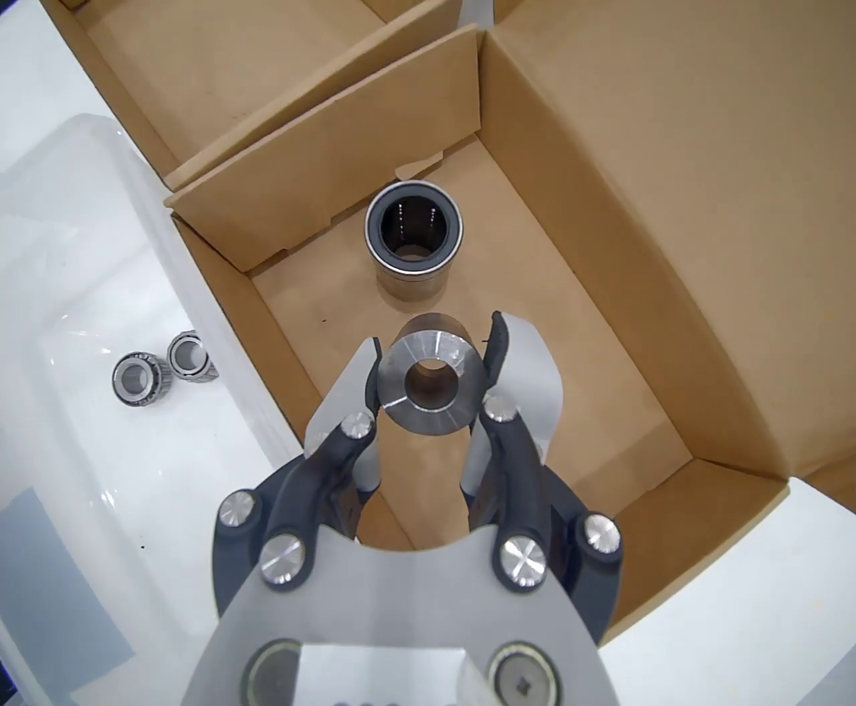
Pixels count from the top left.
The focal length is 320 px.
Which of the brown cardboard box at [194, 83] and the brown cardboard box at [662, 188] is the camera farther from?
the brown cardboard box at [194, 83]
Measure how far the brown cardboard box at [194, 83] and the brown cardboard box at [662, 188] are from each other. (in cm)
34.0 cm
